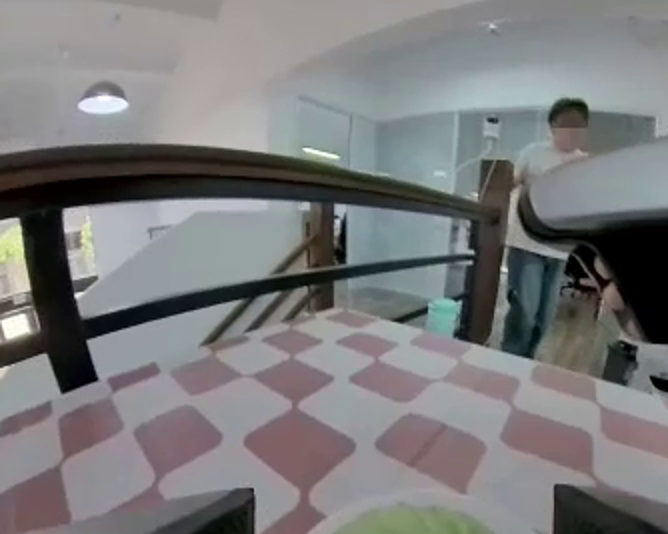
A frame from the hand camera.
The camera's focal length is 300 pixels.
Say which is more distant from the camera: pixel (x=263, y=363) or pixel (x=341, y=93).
pixel (x=341, y=93)
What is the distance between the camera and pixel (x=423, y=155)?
13.4 feet
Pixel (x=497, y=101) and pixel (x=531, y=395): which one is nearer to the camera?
pixel (x=531, y=395)
